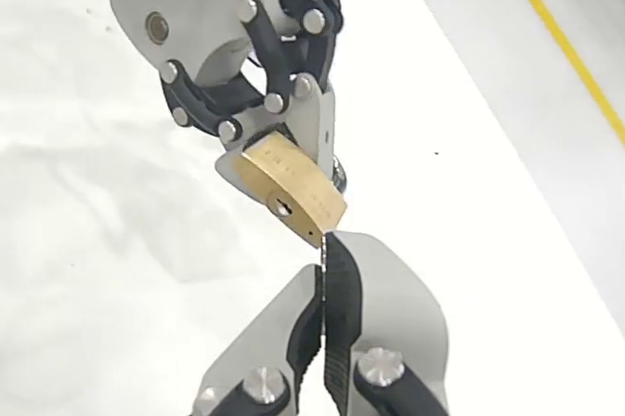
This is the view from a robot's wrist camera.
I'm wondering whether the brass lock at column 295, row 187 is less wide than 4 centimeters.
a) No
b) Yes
b
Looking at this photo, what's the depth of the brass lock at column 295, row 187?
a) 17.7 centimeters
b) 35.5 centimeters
a
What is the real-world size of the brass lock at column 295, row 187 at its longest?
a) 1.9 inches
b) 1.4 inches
a
